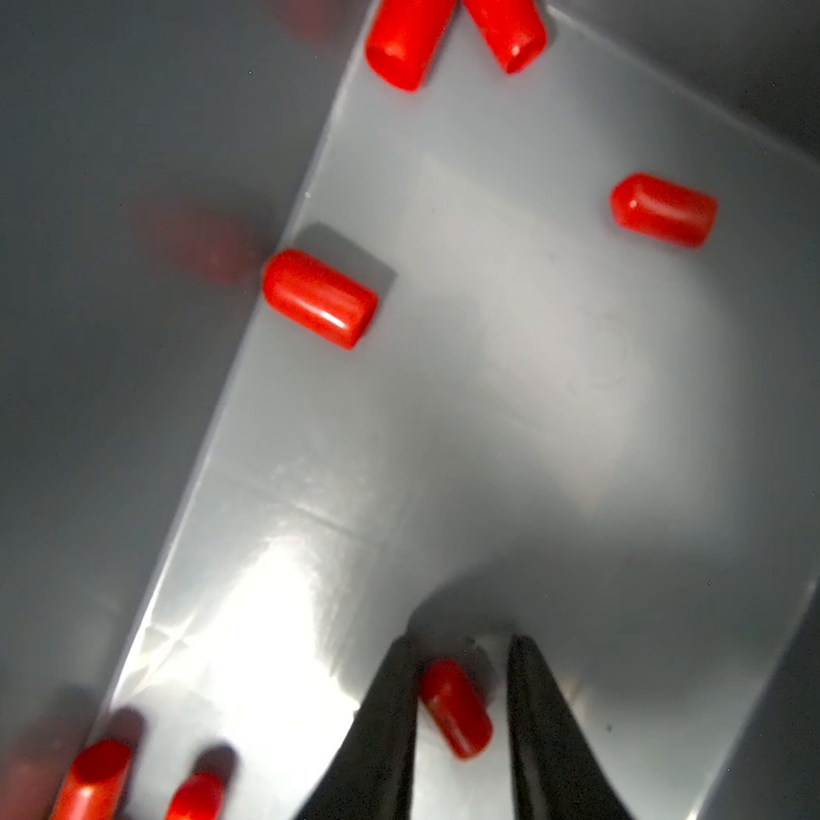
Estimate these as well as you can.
Query: left or right of the gripper, the bin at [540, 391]?
Result: right
Query: Report the distance the bin lies ahead of the fingertips along the gripper's heading. Give it in centimeters. Digits only.
Result: 2.0
Query: What up/down adjustment of the end effector, in its own frame, centers it on the bin? Give it in centimeters. Digits only. Use signs: + is up.
Result: 4.9
